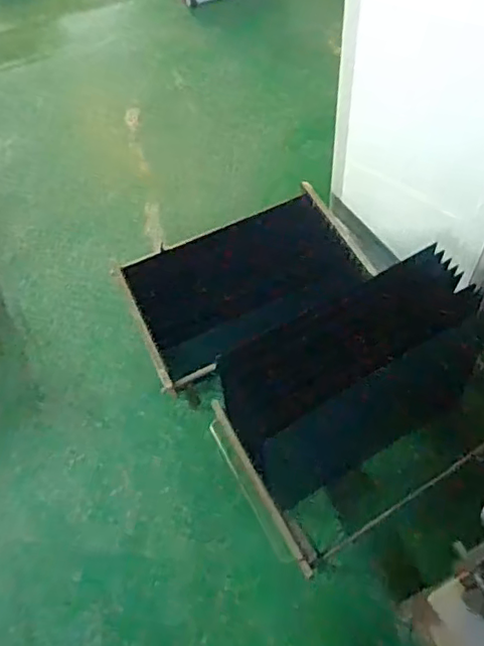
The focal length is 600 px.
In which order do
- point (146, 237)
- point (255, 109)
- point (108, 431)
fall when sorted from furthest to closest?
point (255, 109) > point (146, 237) > point (108, 431)

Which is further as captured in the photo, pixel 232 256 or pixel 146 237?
pixel 146 237

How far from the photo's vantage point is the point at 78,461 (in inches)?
64.19

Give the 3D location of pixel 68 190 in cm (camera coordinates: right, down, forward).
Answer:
(-60.8, -47.7, 212.4)

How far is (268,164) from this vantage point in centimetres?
222.2

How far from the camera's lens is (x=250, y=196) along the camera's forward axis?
218.9 centimetres

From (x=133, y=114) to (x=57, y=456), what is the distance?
1348 millimetres

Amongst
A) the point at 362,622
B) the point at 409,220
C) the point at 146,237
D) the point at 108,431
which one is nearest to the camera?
the point at 362,622

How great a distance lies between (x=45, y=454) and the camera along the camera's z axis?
1.63m

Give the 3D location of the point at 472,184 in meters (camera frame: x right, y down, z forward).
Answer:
(0.514, -0.310, 1.278)

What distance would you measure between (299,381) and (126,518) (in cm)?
54.0

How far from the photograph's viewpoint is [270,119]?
228.0 centimetres

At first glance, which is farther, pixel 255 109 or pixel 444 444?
pixel 255 109

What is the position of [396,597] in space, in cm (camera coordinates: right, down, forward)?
(33.4, 57.1, 133.4)

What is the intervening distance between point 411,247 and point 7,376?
117.4 cm

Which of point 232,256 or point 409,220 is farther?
point 232,256

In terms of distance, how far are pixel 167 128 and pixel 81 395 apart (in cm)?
111.3

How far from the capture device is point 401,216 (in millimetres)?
1532

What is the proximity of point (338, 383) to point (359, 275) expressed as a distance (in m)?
0.28

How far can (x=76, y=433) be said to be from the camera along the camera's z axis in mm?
1673

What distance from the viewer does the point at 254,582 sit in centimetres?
145.1

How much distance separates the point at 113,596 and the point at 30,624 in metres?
0.19

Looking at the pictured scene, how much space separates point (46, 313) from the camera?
187.3cm
